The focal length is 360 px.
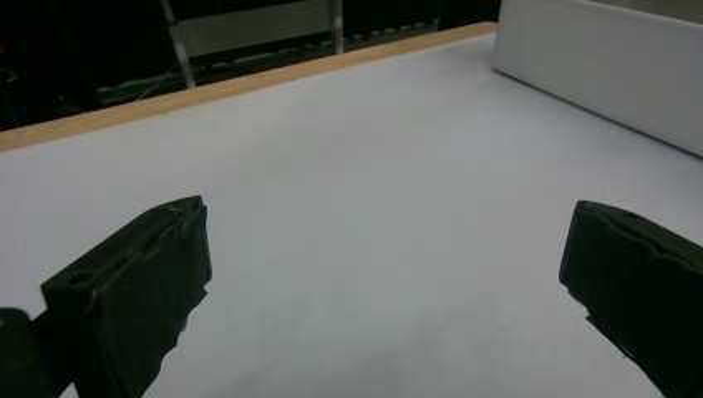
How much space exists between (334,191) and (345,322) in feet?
0.36

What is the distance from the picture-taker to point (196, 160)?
30.8 cm

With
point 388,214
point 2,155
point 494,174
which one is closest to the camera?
point 388,214

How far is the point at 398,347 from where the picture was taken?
7.16 inches

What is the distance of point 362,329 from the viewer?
0.19 m

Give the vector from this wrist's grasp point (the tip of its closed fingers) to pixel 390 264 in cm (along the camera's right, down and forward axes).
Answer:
(1.4, 3.2, 10.8)

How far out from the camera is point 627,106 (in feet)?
1.08

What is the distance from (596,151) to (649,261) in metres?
0.29

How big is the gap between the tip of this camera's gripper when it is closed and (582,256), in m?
0.05

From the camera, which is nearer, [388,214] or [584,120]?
[388,214]

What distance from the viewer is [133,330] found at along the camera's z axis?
6.2 centimetres

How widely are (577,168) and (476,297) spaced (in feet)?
0.55

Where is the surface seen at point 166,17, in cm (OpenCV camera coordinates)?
(-73.3, -72.3, 141.6)

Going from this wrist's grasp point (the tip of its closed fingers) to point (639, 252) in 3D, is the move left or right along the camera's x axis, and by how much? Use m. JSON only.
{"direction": "right", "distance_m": 0.046}

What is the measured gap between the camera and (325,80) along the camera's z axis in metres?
0.43

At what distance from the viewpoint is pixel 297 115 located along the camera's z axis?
0.37 m

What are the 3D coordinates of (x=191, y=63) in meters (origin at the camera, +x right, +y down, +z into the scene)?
(-0.880, -0.746, 1.968)

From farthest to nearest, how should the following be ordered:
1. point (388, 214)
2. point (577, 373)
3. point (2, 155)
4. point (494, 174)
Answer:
point (2, 155), point (494, 174), point (388, 214), point (577, 373)

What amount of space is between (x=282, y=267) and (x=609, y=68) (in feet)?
1.12

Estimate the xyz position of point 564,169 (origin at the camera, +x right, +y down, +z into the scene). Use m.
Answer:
(0.173, -0.024, 0.292)

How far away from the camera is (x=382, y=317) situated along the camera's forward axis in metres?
0.20

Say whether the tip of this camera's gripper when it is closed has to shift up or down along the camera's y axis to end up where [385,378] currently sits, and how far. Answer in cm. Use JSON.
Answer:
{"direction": "down", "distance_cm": 7.8}

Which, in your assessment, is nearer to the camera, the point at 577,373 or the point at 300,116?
the point at 577,373

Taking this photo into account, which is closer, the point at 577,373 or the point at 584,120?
the point at 577,373

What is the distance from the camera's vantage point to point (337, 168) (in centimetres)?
29.7

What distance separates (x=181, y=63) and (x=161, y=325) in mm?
1728

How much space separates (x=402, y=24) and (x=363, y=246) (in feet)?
8.73
